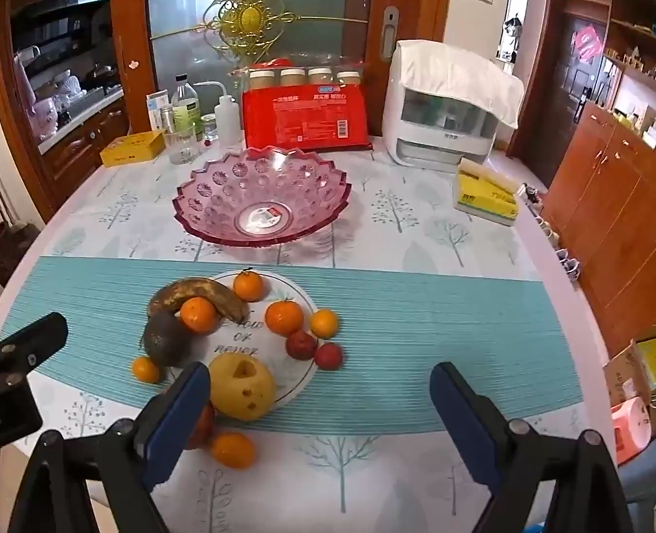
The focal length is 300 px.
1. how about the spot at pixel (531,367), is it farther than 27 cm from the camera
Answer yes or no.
Yes
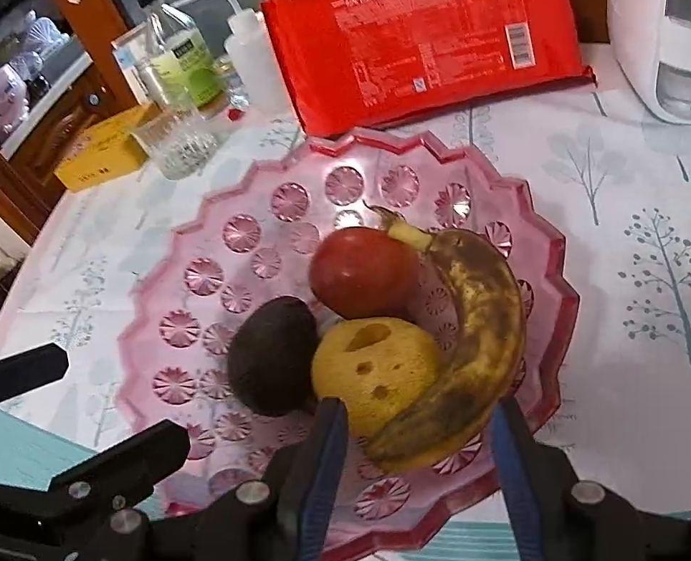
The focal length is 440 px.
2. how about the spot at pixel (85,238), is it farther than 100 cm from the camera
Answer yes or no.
No
